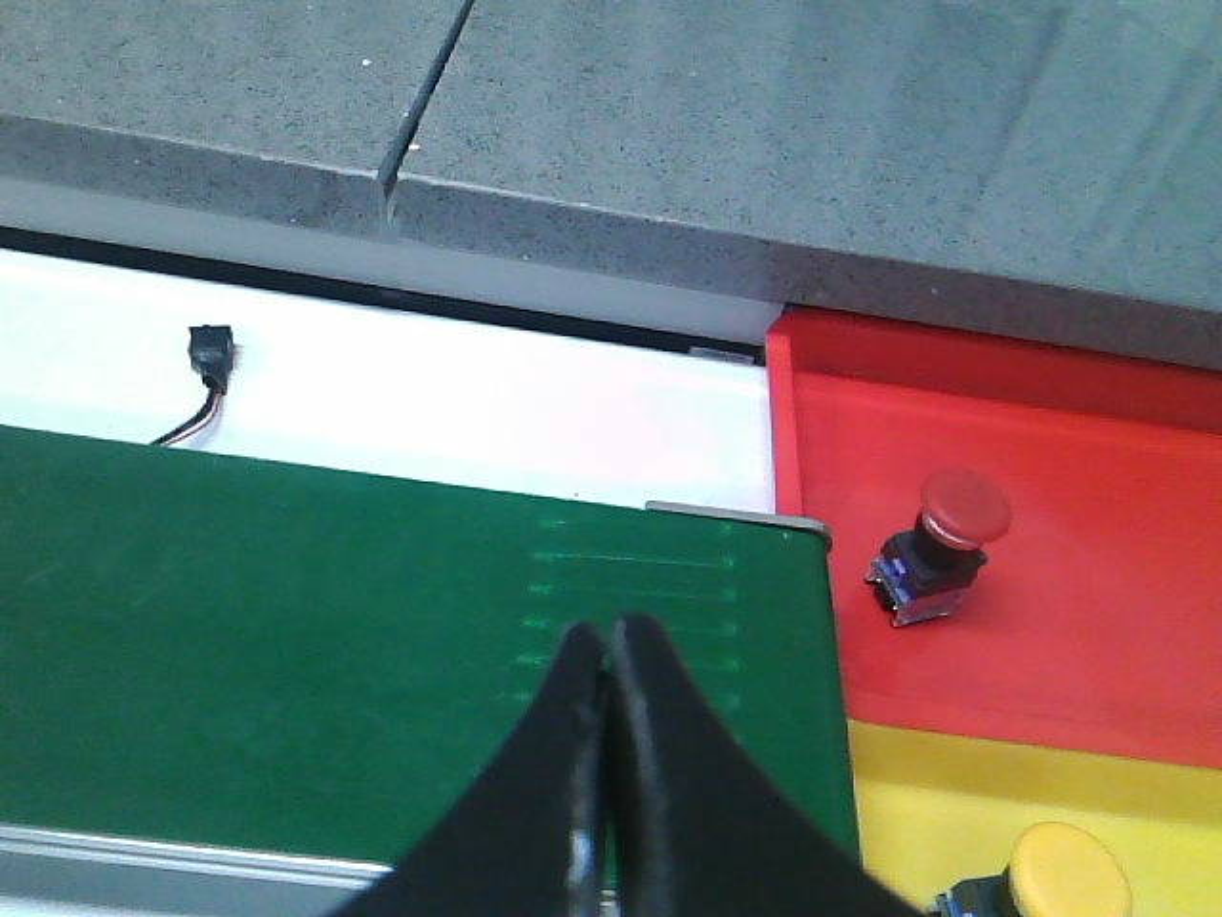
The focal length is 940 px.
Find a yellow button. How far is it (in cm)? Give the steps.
Pixel: (1062, 874)
Endpoints: (1011, 869), (1119, 869)
Span in pixels = 1119 - 1011 = 108 px
Real span ~ 3.5 cm
Distance = focal length * real span / span in pixels = 940 * 3.5 / 108 = 30.5 cm
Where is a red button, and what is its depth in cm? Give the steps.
Pixel: (965, 507)
Endpoints: (923, 509), (1011, 509)
Span in pixels = 1011 - 923 = 88 px
Real span ~ 3.6 cm
Distance = focal length * real span / span in pixels = 940 * 3.6 / 88 = 38.5 cm
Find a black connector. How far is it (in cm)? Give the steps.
Pixel: (210, 348)
Endpoints: (211, 325), (211, 388)
Span in pixels = 388 - 325 = 63 px
Real span ~ 3.5 cm
Distance = focal length * real span / span in pixels = 940 * 3.5 / 63 = 52.2 cm
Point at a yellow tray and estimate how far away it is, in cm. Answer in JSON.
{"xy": [944, 801], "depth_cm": 38.8}
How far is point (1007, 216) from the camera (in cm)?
52.2
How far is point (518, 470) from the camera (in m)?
0.483
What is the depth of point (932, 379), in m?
0.548
